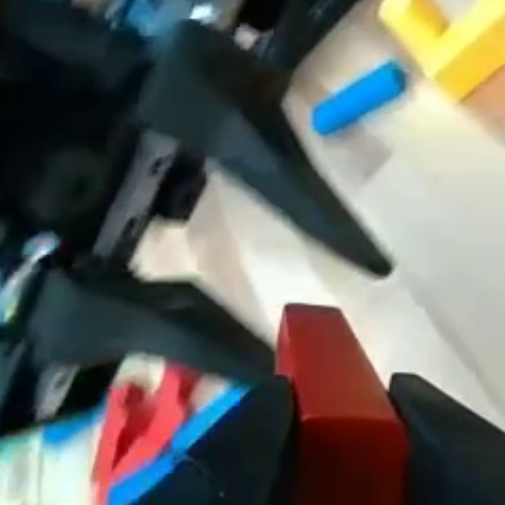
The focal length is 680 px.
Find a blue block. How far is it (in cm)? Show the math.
Location: (379, 87)
Opposite edges: (312, 126), (405, 71)
Size in pixels = √((405 − 312)² + (126 − 71)²) = 108 px
True size ≈ 7.8 cm
Depth = focal length × true size ÷ size in pixels = 680 × 7.8 ÷ 108 = 49.1 cm
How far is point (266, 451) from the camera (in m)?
0.076
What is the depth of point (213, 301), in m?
0.227
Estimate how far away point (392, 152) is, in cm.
45.5
